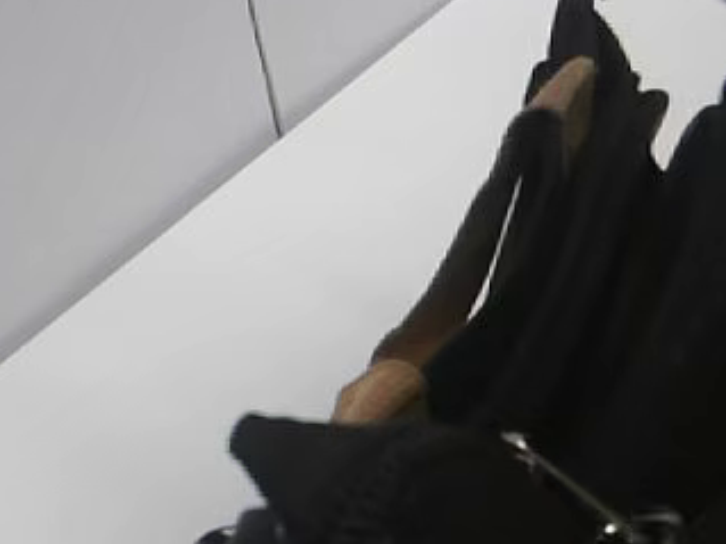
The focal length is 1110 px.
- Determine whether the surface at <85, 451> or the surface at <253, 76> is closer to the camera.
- the surface at <85, 451>
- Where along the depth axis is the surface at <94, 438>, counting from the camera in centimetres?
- ~48.9 cm
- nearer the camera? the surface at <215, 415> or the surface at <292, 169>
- the surface at <215, 415>
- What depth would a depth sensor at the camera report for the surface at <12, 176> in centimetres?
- ~52.2 cm
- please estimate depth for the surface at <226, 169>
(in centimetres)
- ~63.4 cm
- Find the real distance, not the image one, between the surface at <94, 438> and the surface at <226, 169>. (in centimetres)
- ~20.1 cm
